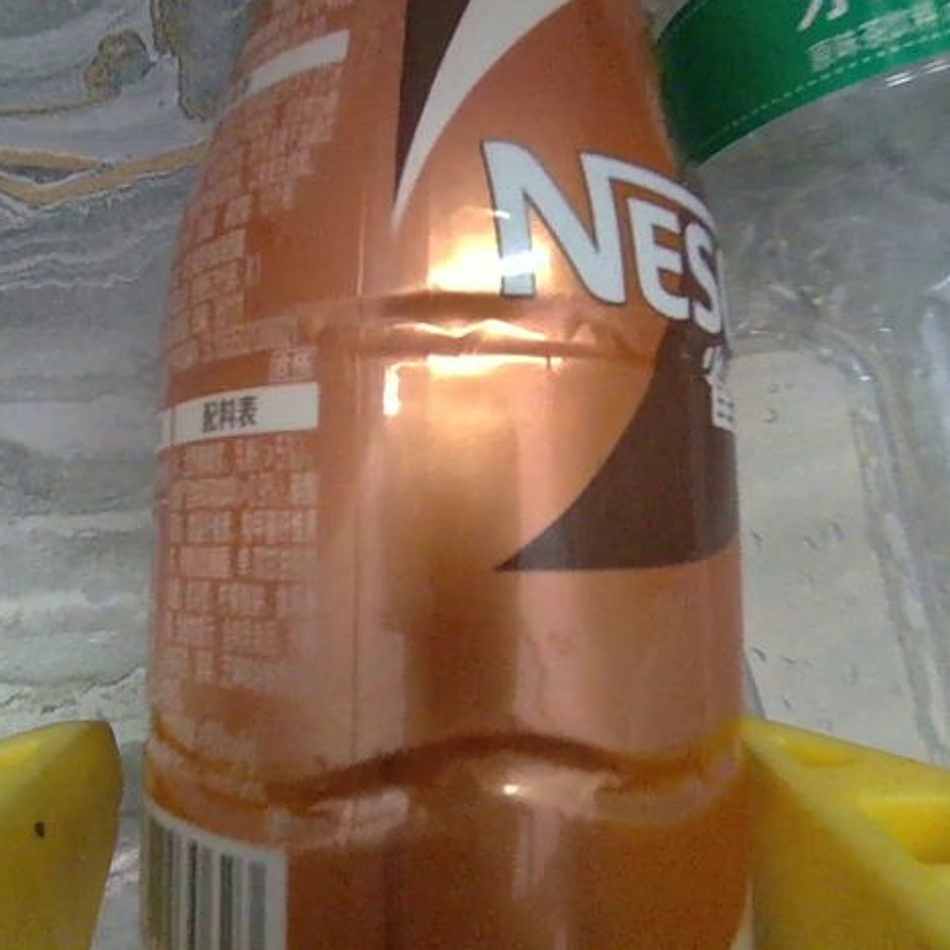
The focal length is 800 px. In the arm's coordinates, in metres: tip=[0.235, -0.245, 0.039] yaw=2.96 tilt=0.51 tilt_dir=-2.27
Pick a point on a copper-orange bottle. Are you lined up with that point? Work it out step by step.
Copper-orange bottle: pixel (447, 644)
Going straight down, the gripper lands at: (402, 763)
Gap right in the picture ~ -0.006 m, after correcting for the viewing angle (in raw pixels, the point is right of the landing spot)
Gap up in the picture ~ 0.022 m
Picture right, in the arm's axes = (cos(yaw), sin(yaw)) = (cos(2.96), sin(2.96)) = (-0.984, 0.181)
Picture up, in the arm's axes = (-sin(yaw), cos(yaw)) = (-0.181, -0.984)
Move = gap right * picture right + gap up * picture up = -0.006 * (-0.984, 0.181) + 0.022 * (-0.181, -0.984) = (0.002, -0.023) m
New position = tip + move = (0.235, -0.245) + (0.002, -0.023) = (0.237, -0.268) m
Distance to move = sqrt(0.002**2 + (-0.023)**2) = 0.023 m
Lined up (within 0.02 m)? 0.023 >= 0.02, so no
